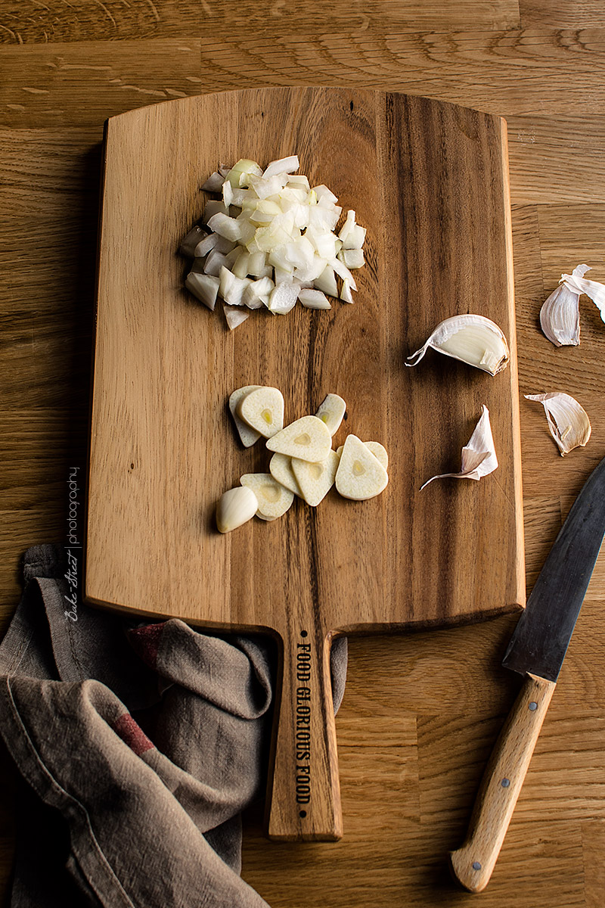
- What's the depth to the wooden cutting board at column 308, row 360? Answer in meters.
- 0.54 meters
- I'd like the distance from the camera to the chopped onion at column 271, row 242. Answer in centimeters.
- 53 centimeters
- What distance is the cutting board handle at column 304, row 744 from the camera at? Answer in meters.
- 0.50 meters
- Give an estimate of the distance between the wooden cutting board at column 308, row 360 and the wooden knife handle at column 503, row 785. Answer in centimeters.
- 23 centimeters
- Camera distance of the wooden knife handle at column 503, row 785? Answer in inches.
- 20 inches
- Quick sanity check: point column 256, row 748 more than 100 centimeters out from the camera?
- No
